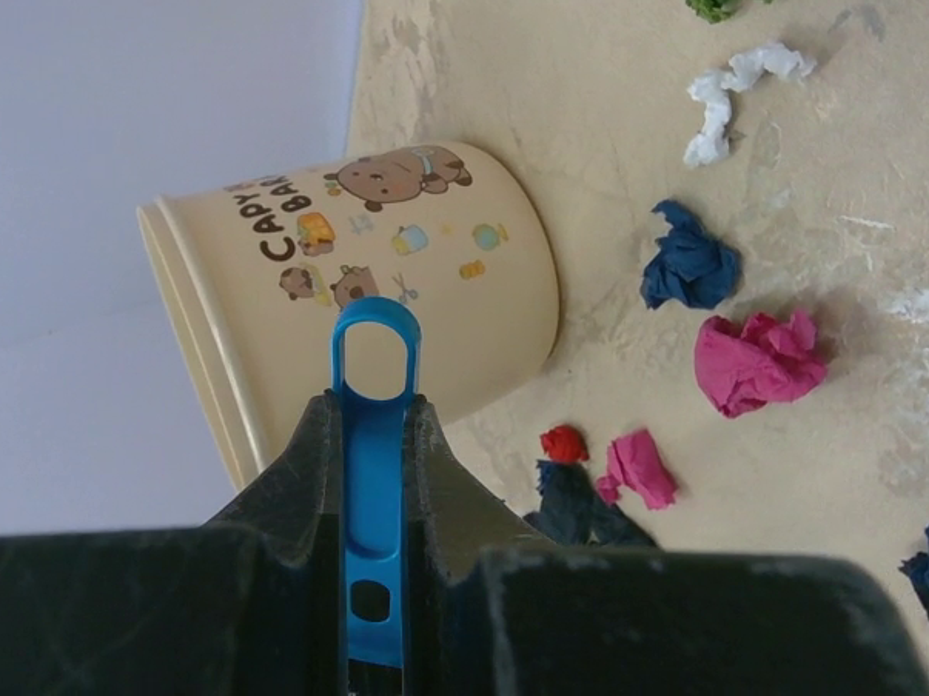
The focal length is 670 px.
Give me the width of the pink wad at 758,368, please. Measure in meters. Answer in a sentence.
Edge to edge, the pink wad at 758,368 spans 0.037 m.
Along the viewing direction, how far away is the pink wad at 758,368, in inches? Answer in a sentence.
The z-distance from the camera to the pink wad at 758,368 is 11.3 in.
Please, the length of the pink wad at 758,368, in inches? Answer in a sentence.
Measured end to end, the pink wad at 758,368 is approximately 2.2 in.
